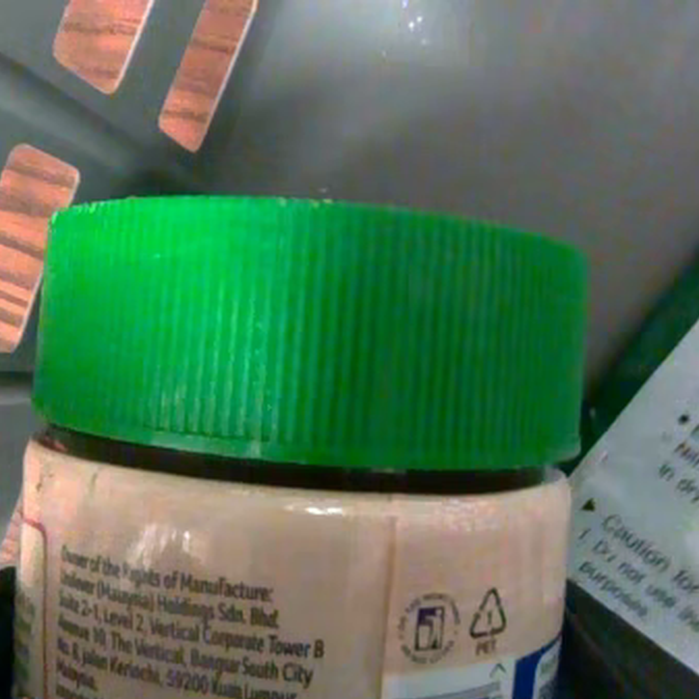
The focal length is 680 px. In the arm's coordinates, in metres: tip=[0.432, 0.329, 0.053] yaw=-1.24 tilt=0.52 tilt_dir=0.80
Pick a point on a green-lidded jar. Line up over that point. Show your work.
Green-lidded jar: at (310, 355)
Going straight down, the gripper lands at: (274, 612)
Gap right in the picture ≈ 0.012 m
Gap up in the picture ≈ 0.035 m
Picture right, in the arm's axes = (cos(yaw), sin(yaw)) = (cos(-1.24), sin(-1.24)) = (0.325, -0.946)
Picture up, in the arm's axes = (-sin(yaw), cos(yaw)) = (0.946, 0.325)
Move = gap right × picture right + gap up × picture up = 0.012 × (0.325, -0.946) + 0.035 × (0.946, 0.325) = (0.037, 0.000) m
Goal = tip + move = (0.432, 0.329) + (0.037, 0.000) = (0.469, 0.329) m
Length of the move = √(0.037² + 0.000²) = 0.037 m
Lined up before moving (within 0.02 m)? 0.037 ≥ 0.02, so no
